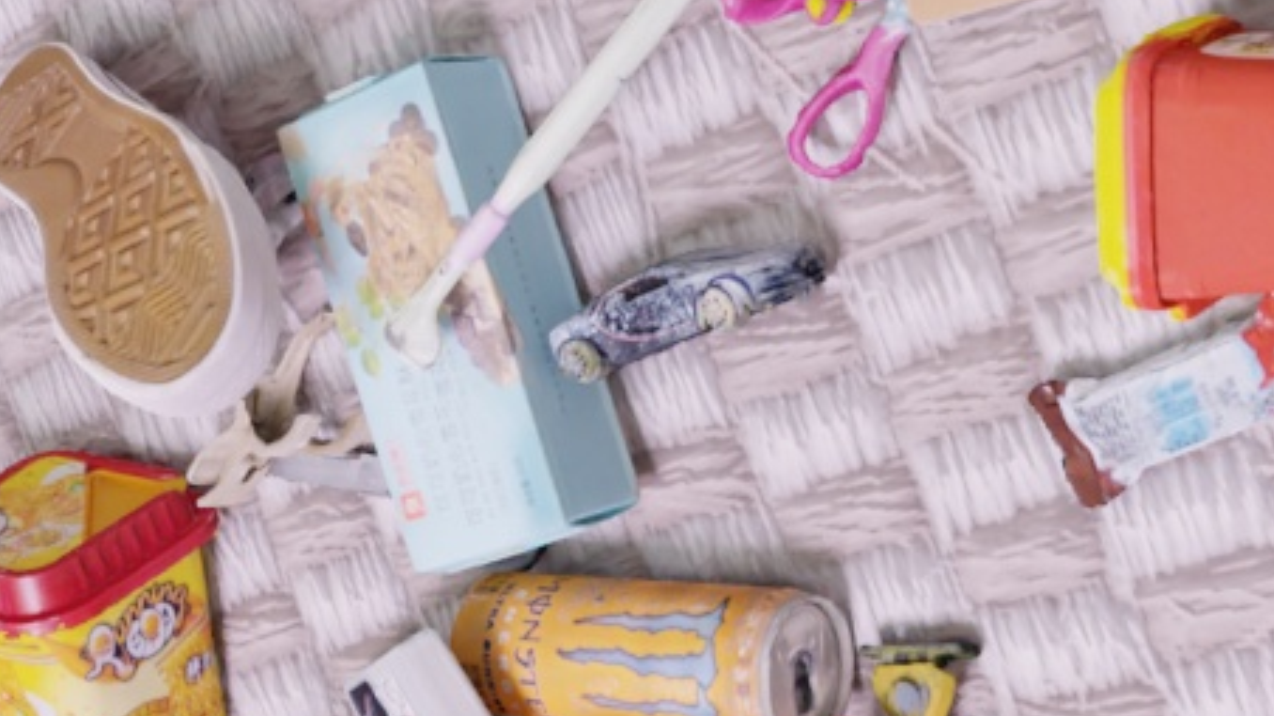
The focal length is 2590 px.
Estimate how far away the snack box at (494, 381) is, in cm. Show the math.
Endpoints: (386, 75), (533, 551)
Real size ≈ 17.9 cm
Apparent size = √((533 - 386)² + (551 - 75)²) = 498 px
Distance = focal length × real size / apparent size = 2590 × 17.9 / 498 = 93.1 cm
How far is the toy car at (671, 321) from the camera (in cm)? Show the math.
Endpoints: (551, 352), (815, 248)
Real size ≈ 9.7 cm
Apparent size = √((815 - 551)² + (352 - 248)²) = 284 px
Distance = focal length × real size / apparent size = 2590 × 9.7 / 284 = 88.5 cm
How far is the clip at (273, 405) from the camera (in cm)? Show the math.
Endpoints: (187, 480), (365, 430)
Real size ≈ 7.3 cm
Apparent size = √((365 - 187)² + (480 - 430)²) = 185 px
Distance = focal length × real size / apparent size = 2590 × 7.3 / 185 = 102.2 cm
